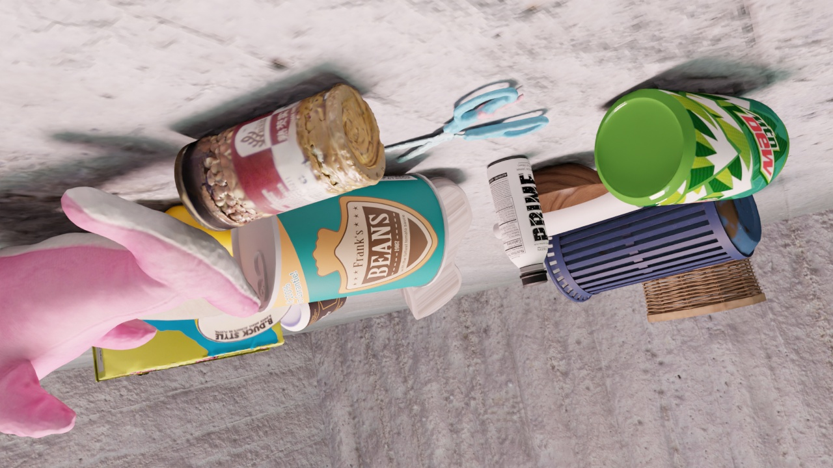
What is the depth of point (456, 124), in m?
0.425
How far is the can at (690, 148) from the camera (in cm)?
45.8
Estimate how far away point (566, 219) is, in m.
0.699
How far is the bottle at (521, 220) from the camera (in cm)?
54.5
